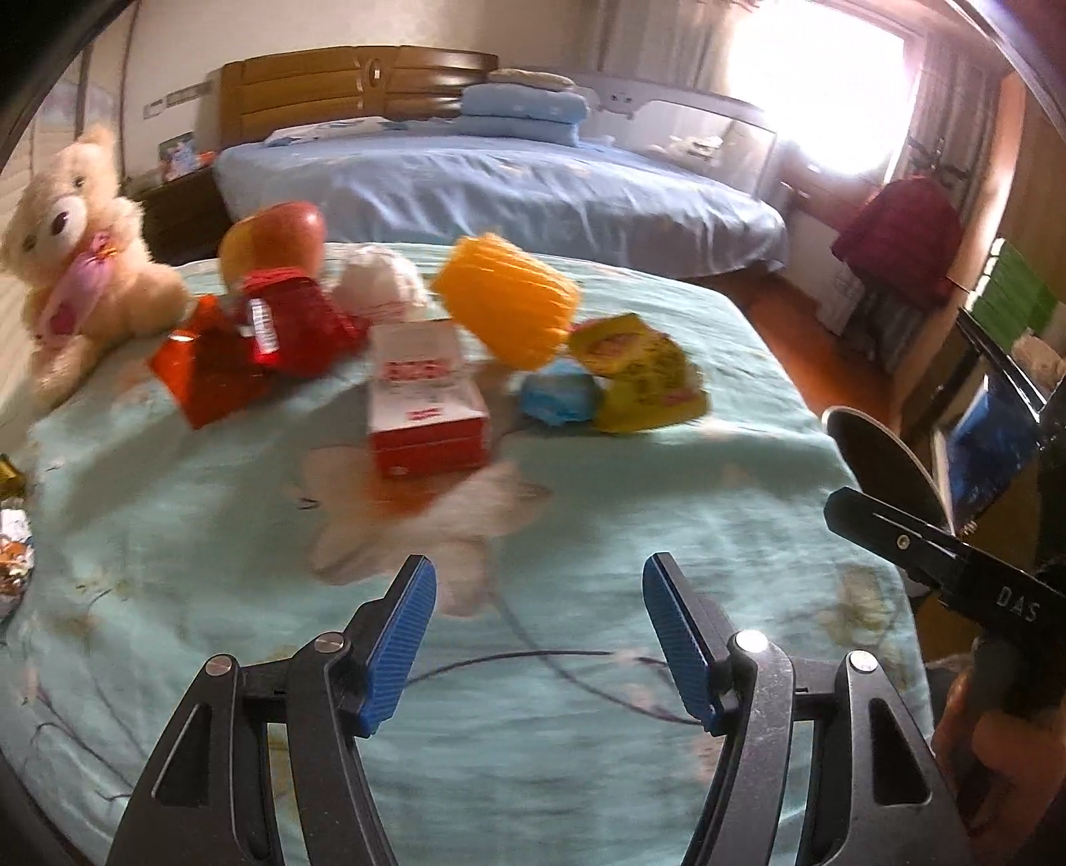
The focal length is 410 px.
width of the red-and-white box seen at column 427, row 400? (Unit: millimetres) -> 49
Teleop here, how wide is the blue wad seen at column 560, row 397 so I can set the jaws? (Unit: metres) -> 0.042
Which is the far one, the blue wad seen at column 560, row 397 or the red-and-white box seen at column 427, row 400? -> blue wad
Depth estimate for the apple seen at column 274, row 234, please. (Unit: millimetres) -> 212
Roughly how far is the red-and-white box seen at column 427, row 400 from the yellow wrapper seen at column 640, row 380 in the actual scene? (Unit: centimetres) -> 9.9
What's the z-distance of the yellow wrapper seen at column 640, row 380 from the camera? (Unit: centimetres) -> 19.1
